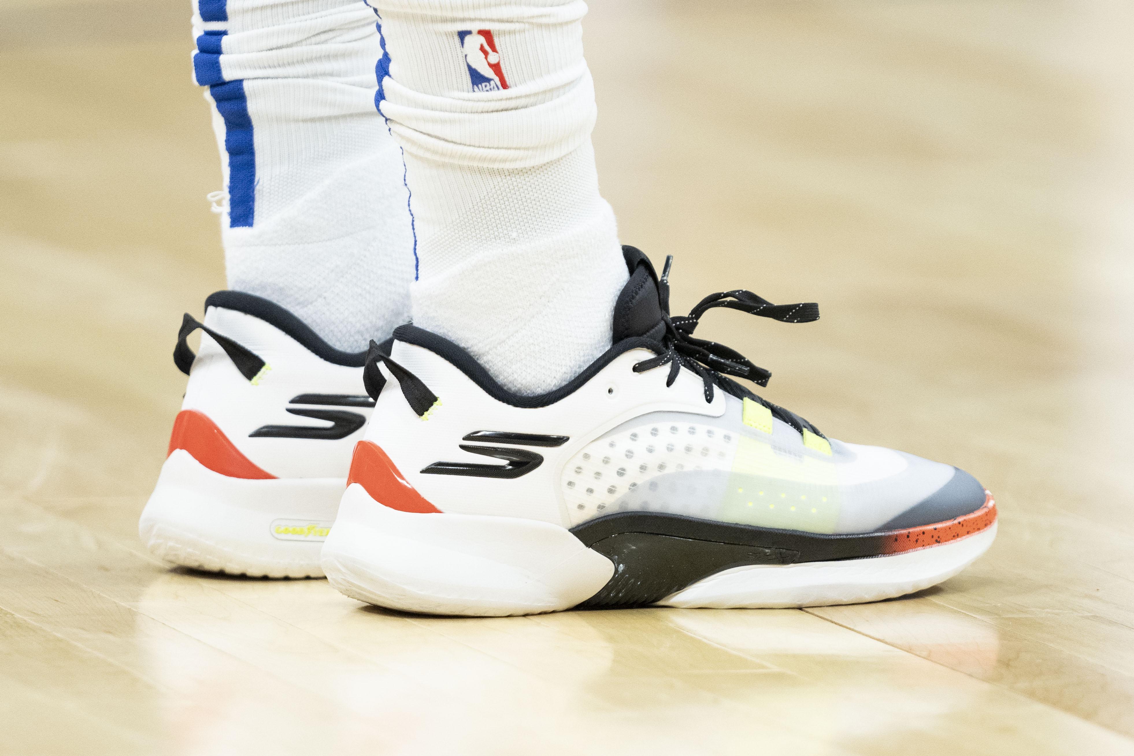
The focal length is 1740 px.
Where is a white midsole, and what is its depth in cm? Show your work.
Position in the image: (576, 570)
Edges: (327, 557), (971, 561)
Size in pixels = sqrt((971 - 327)**2 + (561 - 557)**2) = 644 px
Physical size ~ 29.8 cm
Depth = focal length * physical size / size in pixels = 1740 * 29.8 / 644 = 80.5 cm
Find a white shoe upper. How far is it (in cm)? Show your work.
Position in the image: (642, 452)
Edges: (379, 411), (982, 498)
Size in pixels = sqrt((982 - 379)**2 + (498 - 411)**2) = 609 px
Physical size ~ 28.7 cm
Depth = focal length * physical size / size in pixels = 1740 * 28.7 / 609 = 82.0 cm
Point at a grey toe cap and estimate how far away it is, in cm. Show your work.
Position in the image: (942, 503)
Edges: (879, 529), (981, 485)
Size in pixels = sqrt((981 - 879)**2 + (529 - 485)**2) = 111 px
Physical size ~ 5.5 cm
Depth = focal length * physical size / size in pixels = 1740 * 5.5 / 111 = 86.2 cm
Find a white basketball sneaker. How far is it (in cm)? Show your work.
Position in the image: (631, 483)
Edges: (354, 469), (993, 506)
Size in pixels = sqrt((993 - 354)**2 + (506 - 469)**2) = 640 px
Physical size ~ 30.3 cm
Depth = focal length * physical size / size in pixels = 1740 * 30.3 / 640 = 82.4 cm
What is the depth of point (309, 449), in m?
0.89
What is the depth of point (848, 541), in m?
0.84
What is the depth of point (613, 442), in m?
0.82
